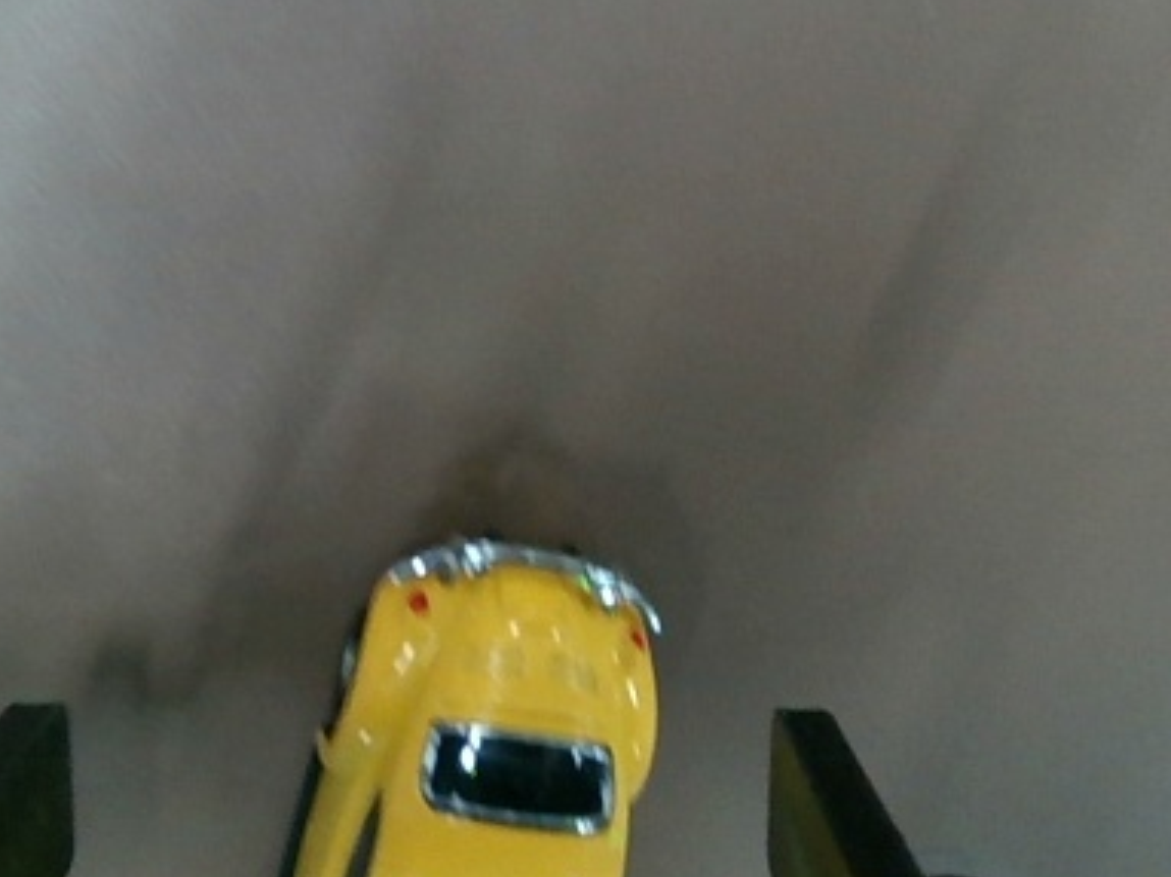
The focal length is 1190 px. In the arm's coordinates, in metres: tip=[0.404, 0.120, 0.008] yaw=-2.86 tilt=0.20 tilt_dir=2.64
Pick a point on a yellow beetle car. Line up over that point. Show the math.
Yellow beetle car: at (490, 796)
Going straight down, the gripper lands at: (424, 736)
Gap right in the image ≈ 0.006 m
Gap up in the image ≈ 0.009 m (as if seen from straight overhead; perspective puts the point's pixel below the landing spot)
Image right, in the arm's axes = (cos(yaw), sin(yaw)) = (cos(-2.86), sin(-2.86)) = (-0.961, -0.278)
Image up, in the arm's axes = (-sin(yaw), cos(yaw)) = (0.278, -0.961)
Move = gap right * image right + gap up * image up = 0.006 * (-0.961, -0.278) + 0.009 * (0.278, -0.961) = (-0.003, -0.010) m
Goal = tip + move = (0.404, 0.120) + (-0.003, -0.010) = (0.401, 0.110) m
Length of the move = sqrt((-0.003)^2 + (-0.010)^2) = 0.010 m
Lined up before moving (within 0.02 m)? 0.010 < 0.02, so yes
